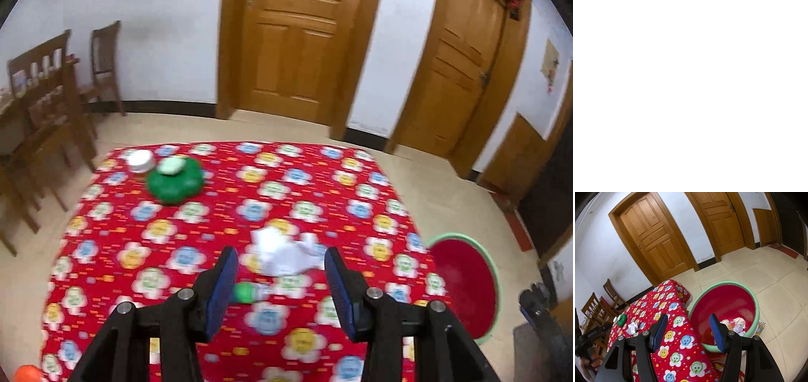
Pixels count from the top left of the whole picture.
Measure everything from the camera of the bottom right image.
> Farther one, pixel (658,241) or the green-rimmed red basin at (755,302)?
Pixel (658,241)
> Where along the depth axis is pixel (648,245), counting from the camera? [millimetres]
~1422 millimetres
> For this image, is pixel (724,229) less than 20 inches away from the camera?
No
